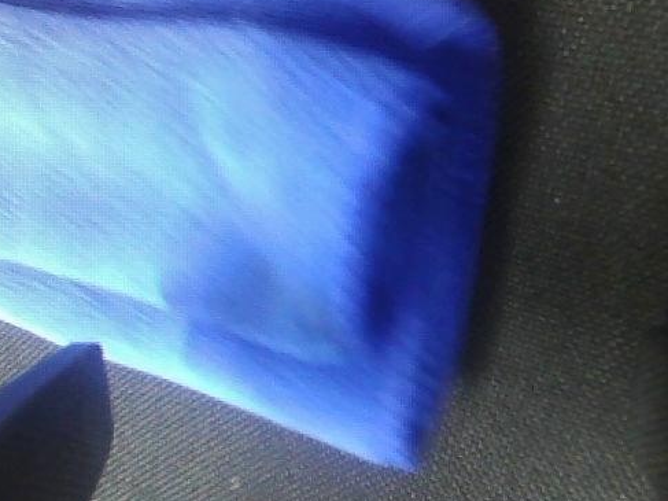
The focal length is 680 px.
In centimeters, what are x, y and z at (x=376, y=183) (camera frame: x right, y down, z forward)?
(0.8, -1.3, 13.5)

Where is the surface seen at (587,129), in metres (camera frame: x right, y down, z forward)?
(0.049, -0.023, 0.130)

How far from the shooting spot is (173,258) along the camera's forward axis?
0.159 metres

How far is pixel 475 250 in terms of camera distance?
0.145m

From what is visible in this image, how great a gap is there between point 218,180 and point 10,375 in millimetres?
113

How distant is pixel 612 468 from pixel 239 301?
0.287ft

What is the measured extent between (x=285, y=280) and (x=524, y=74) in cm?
6.5

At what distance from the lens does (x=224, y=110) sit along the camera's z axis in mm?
145

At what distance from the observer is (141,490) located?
208 mm

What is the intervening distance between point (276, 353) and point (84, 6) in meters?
0.091

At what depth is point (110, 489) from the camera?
21.4 cm

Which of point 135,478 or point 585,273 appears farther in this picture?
point 135,478

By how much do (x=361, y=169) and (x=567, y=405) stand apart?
6.7 cm

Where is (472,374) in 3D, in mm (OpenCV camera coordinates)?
(31, 28, 155)

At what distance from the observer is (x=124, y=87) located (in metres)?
0.154

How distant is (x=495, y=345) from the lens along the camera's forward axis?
0.494ft

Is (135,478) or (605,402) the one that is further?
(135,478)

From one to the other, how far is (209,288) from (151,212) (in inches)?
0.87

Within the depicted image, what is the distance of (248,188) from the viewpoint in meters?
0.147

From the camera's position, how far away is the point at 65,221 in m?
0.169
